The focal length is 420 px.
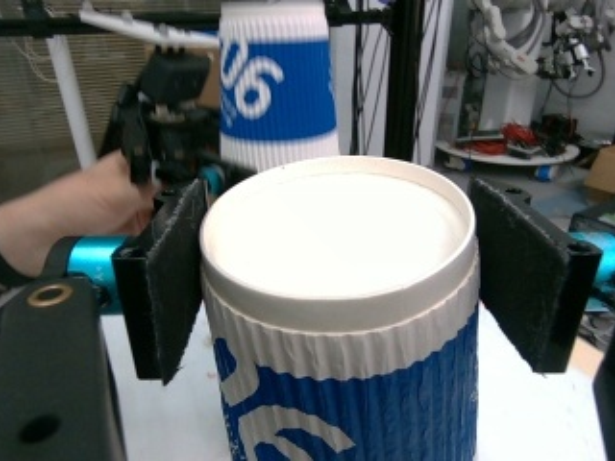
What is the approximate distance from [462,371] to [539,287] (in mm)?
24

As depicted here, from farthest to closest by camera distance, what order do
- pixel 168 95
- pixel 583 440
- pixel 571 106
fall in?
pixel 571 106
pixel 583 440
pixel 168 95

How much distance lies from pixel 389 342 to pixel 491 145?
10.270 feet

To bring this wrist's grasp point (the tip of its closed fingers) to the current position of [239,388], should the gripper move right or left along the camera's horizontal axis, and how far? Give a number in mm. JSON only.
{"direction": "left", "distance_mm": 22}

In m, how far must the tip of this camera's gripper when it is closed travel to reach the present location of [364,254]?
0.03

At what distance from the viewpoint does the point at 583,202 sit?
2.45 metres

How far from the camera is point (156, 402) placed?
438 mm

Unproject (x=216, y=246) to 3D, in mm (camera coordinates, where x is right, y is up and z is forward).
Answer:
(-20, -4, 91)

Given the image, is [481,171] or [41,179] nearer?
[41,179]

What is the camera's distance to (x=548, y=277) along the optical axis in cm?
7.7

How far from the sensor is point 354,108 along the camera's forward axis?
4.570 ft

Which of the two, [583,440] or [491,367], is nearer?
[583,440]

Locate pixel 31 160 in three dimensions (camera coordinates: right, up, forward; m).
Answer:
(-1.551, 0.394, 2.318)

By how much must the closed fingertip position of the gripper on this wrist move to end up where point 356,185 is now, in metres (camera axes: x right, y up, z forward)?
(0.006, 0.019, 0.006)

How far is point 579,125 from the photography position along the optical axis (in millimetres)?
3166

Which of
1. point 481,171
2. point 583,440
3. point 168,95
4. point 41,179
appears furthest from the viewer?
point 481,171

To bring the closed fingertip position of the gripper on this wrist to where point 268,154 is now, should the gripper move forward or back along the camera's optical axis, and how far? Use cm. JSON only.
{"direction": "forward", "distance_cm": 13.1}

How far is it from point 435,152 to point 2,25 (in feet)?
8.75

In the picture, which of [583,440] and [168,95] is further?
[583,440]

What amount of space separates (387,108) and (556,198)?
1.60 m

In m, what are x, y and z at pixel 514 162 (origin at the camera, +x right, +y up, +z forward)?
(1.343, 0.444, 2.719)

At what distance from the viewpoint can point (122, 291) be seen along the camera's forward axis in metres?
0.07

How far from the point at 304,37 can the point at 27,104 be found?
8.240 feet

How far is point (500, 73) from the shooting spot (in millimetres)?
2793

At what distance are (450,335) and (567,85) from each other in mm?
3823

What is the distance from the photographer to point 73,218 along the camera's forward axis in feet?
0.89

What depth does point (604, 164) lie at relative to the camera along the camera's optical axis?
2359 mm
